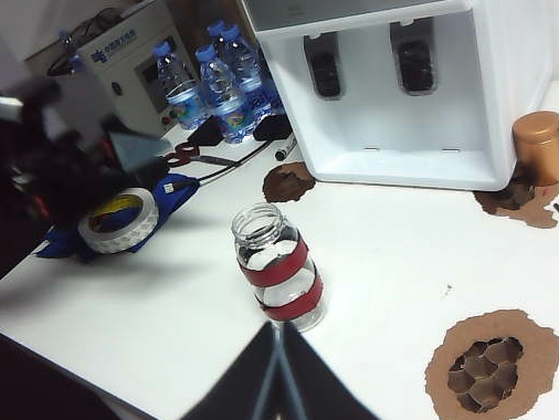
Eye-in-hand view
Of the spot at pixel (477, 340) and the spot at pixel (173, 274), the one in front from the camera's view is the spot at pixel (477, 340).
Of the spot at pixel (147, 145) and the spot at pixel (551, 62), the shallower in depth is the spot at pixel (147, 145).
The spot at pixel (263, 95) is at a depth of 34.0 inches.
